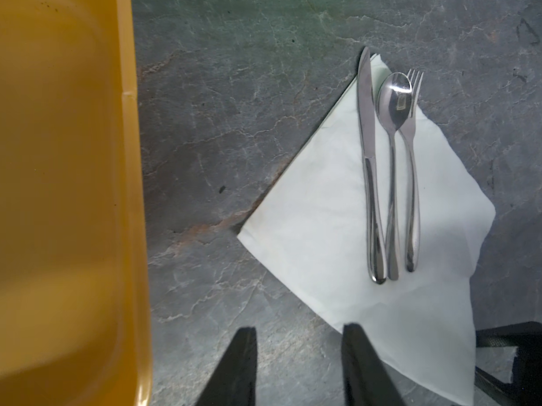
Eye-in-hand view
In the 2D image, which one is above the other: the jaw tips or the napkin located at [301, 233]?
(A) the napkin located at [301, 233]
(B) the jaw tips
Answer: A
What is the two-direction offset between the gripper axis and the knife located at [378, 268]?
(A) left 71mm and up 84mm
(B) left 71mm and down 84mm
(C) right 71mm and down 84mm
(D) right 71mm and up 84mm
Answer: C
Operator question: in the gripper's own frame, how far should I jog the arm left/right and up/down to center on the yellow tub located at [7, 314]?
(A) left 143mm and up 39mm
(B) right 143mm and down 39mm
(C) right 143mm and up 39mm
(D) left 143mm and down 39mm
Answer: D
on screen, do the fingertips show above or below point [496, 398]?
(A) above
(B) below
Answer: A
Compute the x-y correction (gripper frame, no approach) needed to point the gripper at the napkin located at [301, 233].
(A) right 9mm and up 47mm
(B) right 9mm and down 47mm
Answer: B
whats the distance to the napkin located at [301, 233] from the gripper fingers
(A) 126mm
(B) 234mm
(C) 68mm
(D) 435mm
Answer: A
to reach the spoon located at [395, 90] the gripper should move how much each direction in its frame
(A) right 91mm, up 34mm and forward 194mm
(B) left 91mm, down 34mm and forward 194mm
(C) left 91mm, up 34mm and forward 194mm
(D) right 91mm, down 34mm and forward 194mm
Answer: A
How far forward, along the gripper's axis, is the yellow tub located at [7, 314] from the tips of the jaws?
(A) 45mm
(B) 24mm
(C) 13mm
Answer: A
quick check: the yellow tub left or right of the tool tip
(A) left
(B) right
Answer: A
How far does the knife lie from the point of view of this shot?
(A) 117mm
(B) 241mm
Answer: B
